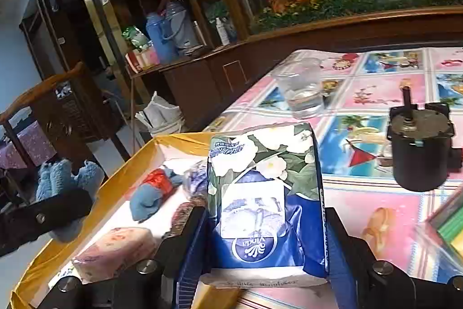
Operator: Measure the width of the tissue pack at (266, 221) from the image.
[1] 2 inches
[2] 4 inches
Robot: 1
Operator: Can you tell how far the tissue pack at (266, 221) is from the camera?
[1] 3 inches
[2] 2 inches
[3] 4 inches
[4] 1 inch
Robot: 3
